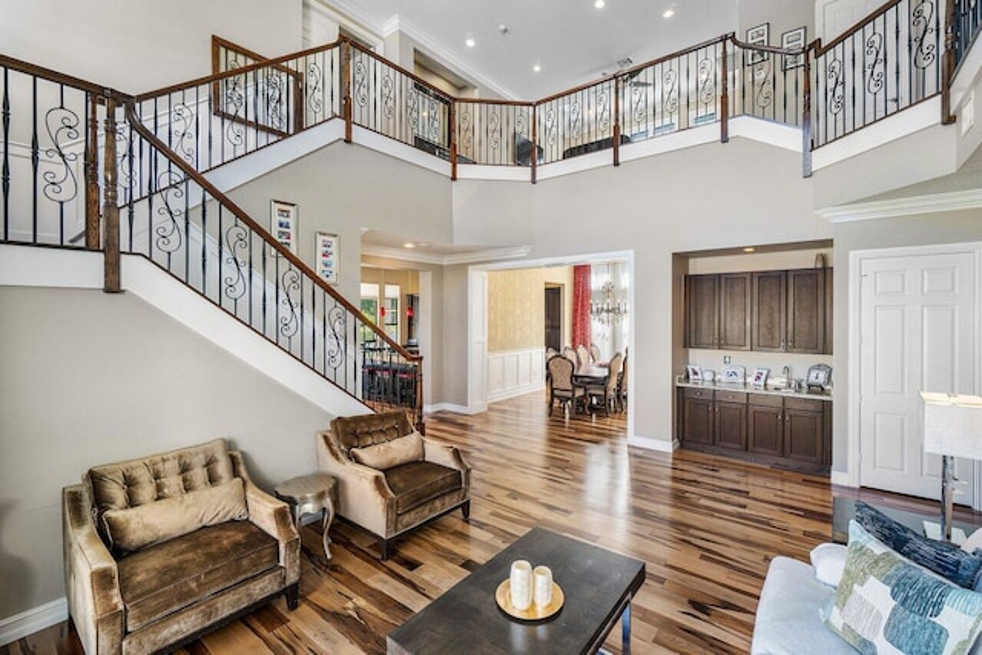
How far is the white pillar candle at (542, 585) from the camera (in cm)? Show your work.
Endpoints: (543, 565), (543, 609)
Actual size ≈ 18.5 cm
Apparent size = 609 − 565 = 44 px
Focal length ≈ 450 px
Distance = focal length × actual size ÷ apparent size = 450 × 18.5 ÷ 44 = 189.2 cm
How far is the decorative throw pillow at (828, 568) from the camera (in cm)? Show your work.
Endpoints: (833, 543), (834, 588)
Actual size ≈ 20.4 cm
Apparent size = √((834 − 833)² + (588 − 543)²) = 45 px
Distance = focal length × actual size ÷ apparent size = 450 × 20.4 ÷ 45 = 204.0 cm
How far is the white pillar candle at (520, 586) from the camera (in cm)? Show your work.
Endpoints: (521, 559), (520, 611)
Actual size ≈ 21.8 cm
Apparent size = √((521 − 520)² + (611 − 559)²) = 52 px
Distance = focal length × actual size ÷ apparent size = 450 × 21.8 ÷ 52 = 188.7 cm
